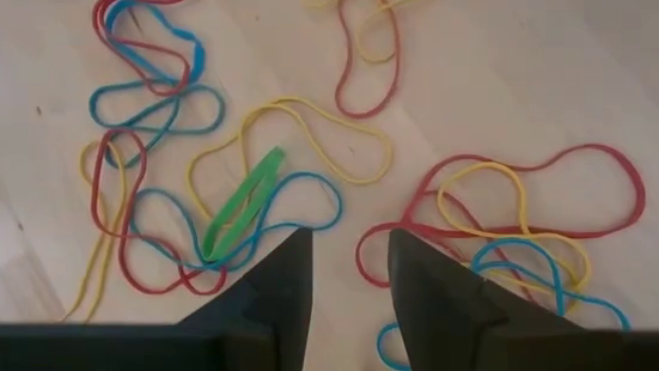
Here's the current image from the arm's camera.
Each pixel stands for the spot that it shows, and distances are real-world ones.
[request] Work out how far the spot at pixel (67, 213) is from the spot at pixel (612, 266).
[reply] 29.9 cm
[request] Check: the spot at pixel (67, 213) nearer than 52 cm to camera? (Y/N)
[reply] Y
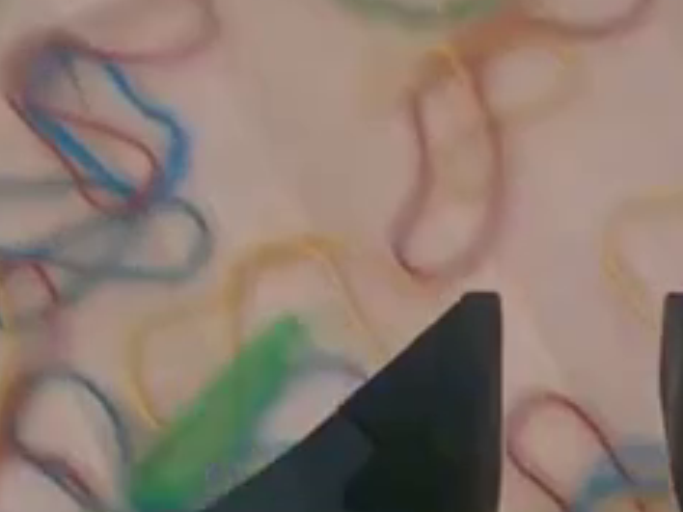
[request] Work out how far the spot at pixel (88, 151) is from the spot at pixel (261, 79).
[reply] 6.6 cm
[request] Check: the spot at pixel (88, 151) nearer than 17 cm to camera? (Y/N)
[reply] N
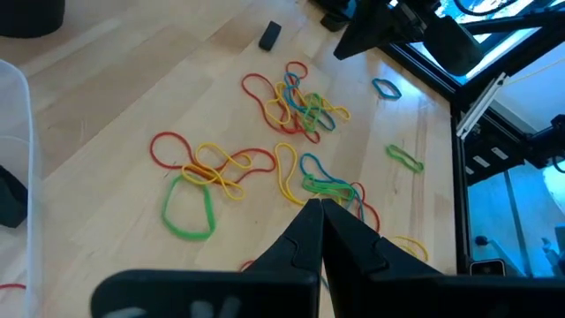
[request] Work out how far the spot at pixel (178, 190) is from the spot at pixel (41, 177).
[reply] 10.9 cm
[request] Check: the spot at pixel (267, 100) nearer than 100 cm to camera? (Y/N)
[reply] Y
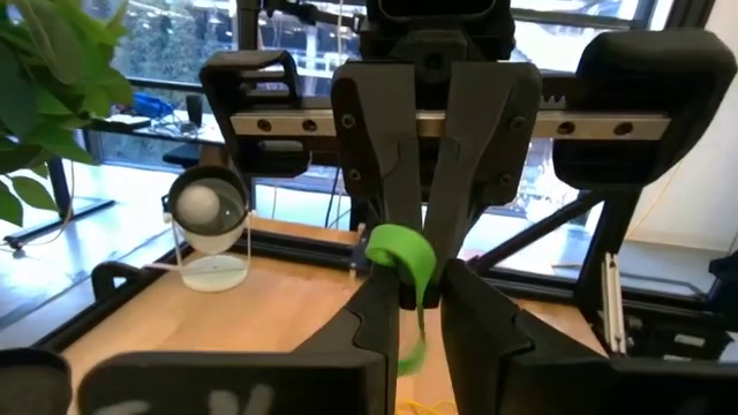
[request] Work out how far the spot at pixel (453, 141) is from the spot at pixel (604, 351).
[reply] 58.9 cm
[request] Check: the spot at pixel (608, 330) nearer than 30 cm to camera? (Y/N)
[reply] N
